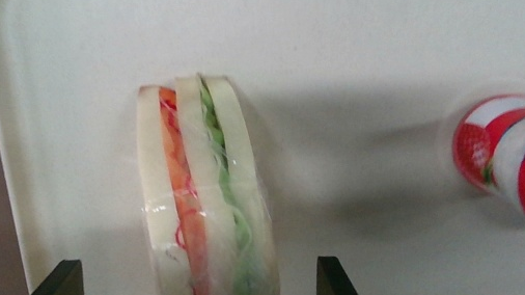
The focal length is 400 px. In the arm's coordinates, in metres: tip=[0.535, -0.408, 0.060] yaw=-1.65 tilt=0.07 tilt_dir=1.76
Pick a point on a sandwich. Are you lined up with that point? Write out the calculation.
Sandwich: pixel (209, 216)
Where the gripper would land: (197, 246)
Offset right in the picture ≈ 0.007 m
Offset up in the picture ≈ 0.022 m
Picture right, in the arm's axes = (cos(yaw), sin(yaw)) = (cos(-1.65), sin(-1.65)) = (-0.079, -0.997)
Picture up, in the arm's axes = (-sin(yaw), cos(yaw)) = (0.997, -0.079)
Move = offset right · picture right + offset up · picture up = 0.007 · (-0.079, -0.997) + 0.022 · (0.997, -0.079) = (0.021, -0.009) m
Target = tip + move = (0.535, -0.408) + (0.021, -0.009) = (0.556, -0.417) m
Length of the move = √(0.021² + (-0.009)²) = 0.023 m
Lined up (within 0.02 m)? 0.023 ≥ 0.02, so no
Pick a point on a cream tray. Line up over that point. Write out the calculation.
Cream tray: pixel (359, 18)
Where the gripper would land: (197, 246)
Offset right in the picture ≈ 0.075 m
Offset up in the picture ≈ 0.092 m
Picture right, in the arm's axes = (cos(yaw), sin(yaw)) = (cos(-1.65), sin(-1.65)) = (-0.079, -0.997)
Picture up, in the arm's axes = (-sin(yaw), cos(yaw)) = (0.997, -0.079)
Move = offset right · picture right + offset up · picture up = 0.075 · (-0.079, -0.997) + 0.092 · (0.997, -0.079) = (0.086, -0.082) m
Target = tip + move = (0.535, -0.408) + (0.086, -0.082) = (0.621, -0.490) m
Length of the move = √(0.086² + (-0.082)²) = 0.119 m
Lined up to begin with (within 0.02 m)? 0.119 ≥ 0.02, so no
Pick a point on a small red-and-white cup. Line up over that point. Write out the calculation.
Small red-and-white cup: pixel (504, 154)
Where the gripper would land: (197, 246)
Offset right in the picture ≈ 0.125 m
Offset up in the picture ≈ 0.035 m
Picture right, in the arm's axes = (cos(yaw), sin(yaw)) = (cos(-1.65), sin(-1.65)) = (-0.079, -0.997)
Picture up, in the arm's axes = (-sin(yaw), cos(yaw)) = (0.997, -0.079)
Move = offset right · picture right + offset up · picture up = 0.125 · (-0.079, -0.997) + 0.035 · (0.997, -0.079) = (0.025, -0.127) m
Target = tip + move = (0.535, -0.408) + (0.025, -0.127) = (0.560, -0.535) m
Length of the move = √(0.025² + (-0.127)²) = 0.129 m
Lined up to begin with (within 0.02 m)? 0.129 ≥ 0.02, so no
